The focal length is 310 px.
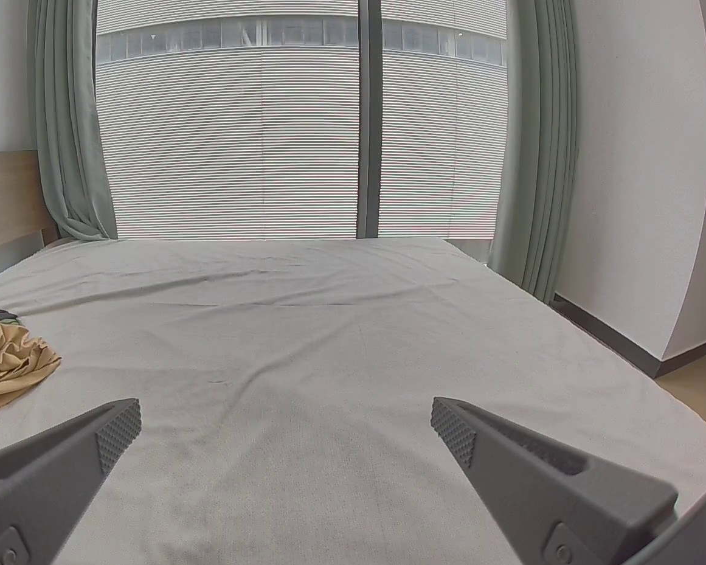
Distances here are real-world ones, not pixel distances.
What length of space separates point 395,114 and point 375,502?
147.4 centimetres

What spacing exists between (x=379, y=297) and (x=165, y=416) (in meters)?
0.624

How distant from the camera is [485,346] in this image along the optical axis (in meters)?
0.692

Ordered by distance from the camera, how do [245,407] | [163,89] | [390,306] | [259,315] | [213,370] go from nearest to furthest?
[245,407]
[213,370]
[259,315]
[390,306]
[163,89]

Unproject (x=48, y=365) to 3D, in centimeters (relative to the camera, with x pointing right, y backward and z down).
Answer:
(-57.2, -42.7, 18.5)

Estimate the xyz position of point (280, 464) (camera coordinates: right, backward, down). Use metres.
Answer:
(-0.087, -0.386, 0.245)

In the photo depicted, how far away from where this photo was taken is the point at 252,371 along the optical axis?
55.6 cm

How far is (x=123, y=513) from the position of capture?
268 mm

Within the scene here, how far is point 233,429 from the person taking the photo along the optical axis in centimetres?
42.9

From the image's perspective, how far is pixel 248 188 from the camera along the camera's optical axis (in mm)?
1417

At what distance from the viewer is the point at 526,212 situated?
5.068 feet

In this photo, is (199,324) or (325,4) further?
(325,4)

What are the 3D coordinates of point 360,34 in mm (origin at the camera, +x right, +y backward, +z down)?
(88, -1231, -1151)

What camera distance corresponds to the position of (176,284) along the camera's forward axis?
86.1cm

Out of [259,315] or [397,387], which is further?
[259,315]

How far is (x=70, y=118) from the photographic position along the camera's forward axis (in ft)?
3.092

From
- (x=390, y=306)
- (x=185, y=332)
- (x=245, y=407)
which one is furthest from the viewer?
(x=390, y=306)

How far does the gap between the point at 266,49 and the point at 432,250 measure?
1.211m

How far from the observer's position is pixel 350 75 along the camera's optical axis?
1.350m

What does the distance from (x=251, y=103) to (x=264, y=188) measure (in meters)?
0.419

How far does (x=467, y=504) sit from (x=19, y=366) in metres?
0.755

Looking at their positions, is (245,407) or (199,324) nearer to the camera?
(245,407)

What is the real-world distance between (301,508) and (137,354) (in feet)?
1.471
